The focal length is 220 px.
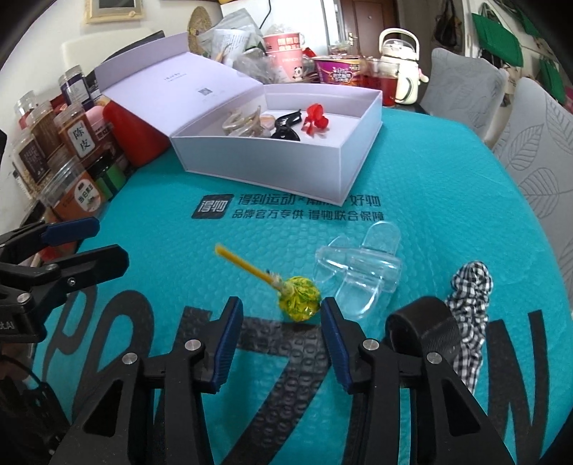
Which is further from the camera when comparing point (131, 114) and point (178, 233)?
point (131, 114)

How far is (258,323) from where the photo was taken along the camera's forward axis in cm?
13.6

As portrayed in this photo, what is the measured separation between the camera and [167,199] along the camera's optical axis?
9.66 inches

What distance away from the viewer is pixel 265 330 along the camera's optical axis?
13.2 cm

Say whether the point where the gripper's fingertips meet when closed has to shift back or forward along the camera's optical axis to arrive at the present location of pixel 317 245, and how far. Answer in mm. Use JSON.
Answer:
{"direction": "forward", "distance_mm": 38}

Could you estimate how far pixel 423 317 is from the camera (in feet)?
0.283

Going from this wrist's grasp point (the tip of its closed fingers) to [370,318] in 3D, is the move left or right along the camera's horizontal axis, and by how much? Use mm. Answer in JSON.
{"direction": "right", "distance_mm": 55}

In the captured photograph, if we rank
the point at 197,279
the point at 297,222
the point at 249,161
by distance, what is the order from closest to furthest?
1. the point at 197,279
2. the point at 297,222
3. the point at 249,161

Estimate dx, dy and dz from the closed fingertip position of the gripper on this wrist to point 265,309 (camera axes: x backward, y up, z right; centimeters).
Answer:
(-1.2, -0.7, -1.1)

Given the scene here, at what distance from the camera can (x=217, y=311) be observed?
0.145m

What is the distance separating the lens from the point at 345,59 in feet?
1.090

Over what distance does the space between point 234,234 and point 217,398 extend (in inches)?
5.15

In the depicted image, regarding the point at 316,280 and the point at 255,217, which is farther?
the point at 255,217

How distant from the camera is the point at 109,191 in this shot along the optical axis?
291 mm

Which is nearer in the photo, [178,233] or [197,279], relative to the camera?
[197,279]

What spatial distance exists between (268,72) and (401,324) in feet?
1.593

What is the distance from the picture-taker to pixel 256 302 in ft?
0.478

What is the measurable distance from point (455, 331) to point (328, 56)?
1.873ft

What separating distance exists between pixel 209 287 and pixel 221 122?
10.44 inches

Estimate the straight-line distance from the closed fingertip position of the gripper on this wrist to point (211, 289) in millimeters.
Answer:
61

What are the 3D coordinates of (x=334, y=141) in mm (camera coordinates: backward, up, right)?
(-260, 134, 69)

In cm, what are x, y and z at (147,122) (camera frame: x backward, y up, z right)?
(-23.2, 17.1, -18.8)

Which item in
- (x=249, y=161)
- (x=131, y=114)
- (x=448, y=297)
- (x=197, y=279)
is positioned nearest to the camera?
(x=448, y=297)

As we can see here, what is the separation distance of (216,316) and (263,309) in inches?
1.35

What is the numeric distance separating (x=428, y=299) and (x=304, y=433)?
10.0 centimetres

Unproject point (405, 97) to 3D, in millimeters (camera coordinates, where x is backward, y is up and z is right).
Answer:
(-330, 305, 258)

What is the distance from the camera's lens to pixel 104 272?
3.57 inches
